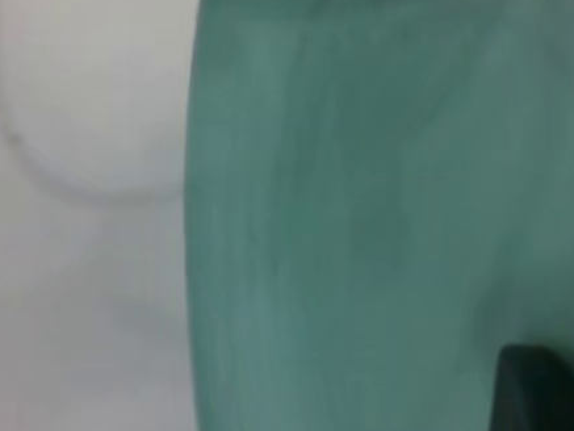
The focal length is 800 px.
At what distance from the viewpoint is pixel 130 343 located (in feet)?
0.985

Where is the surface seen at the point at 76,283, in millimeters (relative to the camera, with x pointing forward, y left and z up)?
(312, 82, -26)

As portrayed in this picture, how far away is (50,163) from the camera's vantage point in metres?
0.327

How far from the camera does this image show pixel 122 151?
31.9cm

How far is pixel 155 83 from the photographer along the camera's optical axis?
0.322m

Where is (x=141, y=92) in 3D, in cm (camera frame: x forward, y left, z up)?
(32.3, 5.9, 5.0)

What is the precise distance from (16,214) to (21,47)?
0.241 ft

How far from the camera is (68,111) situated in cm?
33.0

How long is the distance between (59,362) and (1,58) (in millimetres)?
134

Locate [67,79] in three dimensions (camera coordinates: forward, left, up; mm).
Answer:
(333, 91, 57)

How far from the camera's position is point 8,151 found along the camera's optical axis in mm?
333

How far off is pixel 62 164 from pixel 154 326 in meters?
0.079

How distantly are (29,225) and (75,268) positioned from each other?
2.9 cm

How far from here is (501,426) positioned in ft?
0.403

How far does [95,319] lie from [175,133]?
0.079 meters

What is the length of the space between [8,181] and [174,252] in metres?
0.081

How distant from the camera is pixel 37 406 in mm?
304

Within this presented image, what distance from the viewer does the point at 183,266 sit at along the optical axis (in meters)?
0.302
